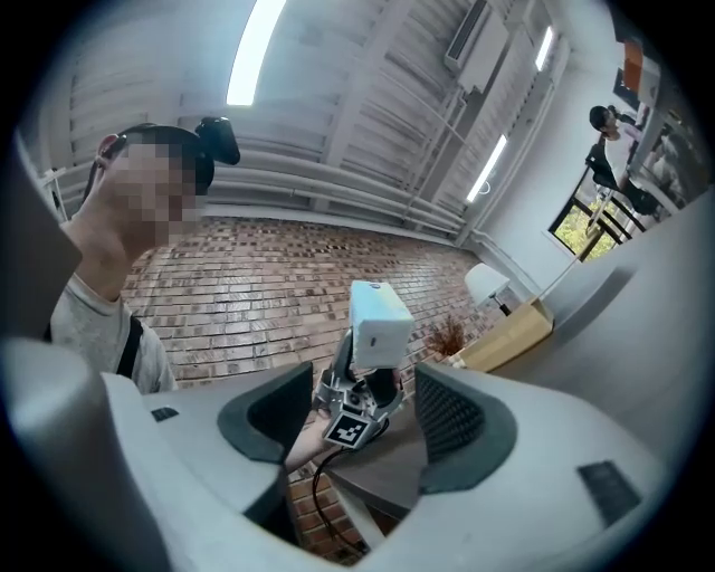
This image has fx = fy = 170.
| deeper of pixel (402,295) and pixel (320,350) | pixel (402,295) |
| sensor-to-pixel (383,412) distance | 199 millimeters |
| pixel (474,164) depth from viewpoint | 2234 millimeters |
